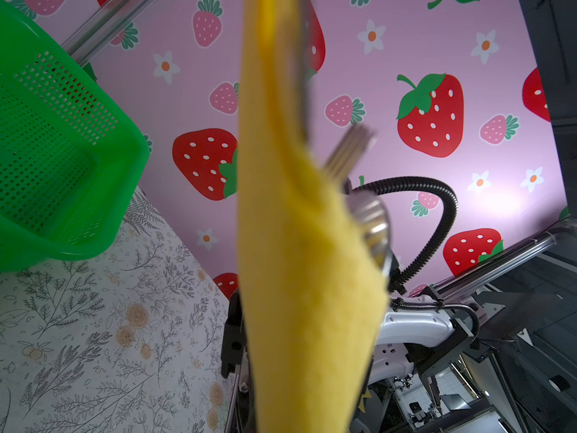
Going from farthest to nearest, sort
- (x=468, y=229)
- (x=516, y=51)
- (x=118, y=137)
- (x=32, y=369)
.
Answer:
(x=468, y=229)
(x=516, y=51)
(x=118, y=137)
(x=32, y=369)

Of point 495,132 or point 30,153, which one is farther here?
point 495,132

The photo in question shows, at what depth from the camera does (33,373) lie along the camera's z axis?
247mm

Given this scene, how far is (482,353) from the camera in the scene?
1.787 ft

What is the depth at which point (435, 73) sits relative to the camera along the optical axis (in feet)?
1.90

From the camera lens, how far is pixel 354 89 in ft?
1.95

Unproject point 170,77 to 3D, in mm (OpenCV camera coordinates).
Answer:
(-277, -306, 588)

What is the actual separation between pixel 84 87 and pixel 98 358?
436 mm

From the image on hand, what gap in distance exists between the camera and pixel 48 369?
0.26 meters

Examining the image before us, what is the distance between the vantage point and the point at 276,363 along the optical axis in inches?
2.53

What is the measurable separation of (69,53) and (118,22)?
0.13 meters

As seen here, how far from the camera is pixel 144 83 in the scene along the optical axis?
592mm

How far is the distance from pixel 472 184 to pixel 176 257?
2.569 ft

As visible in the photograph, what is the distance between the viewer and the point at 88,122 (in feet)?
1.56

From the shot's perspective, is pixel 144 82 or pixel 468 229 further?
pixel 468 229

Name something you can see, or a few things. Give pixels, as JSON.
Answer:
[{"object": "utensils", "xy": [347, 150]}]

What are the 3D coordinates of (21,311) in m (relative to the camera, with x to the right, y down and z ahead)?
(-0.298, 0.099, 0.268)

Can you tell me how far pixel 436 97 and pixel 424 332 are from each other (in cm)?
51.6
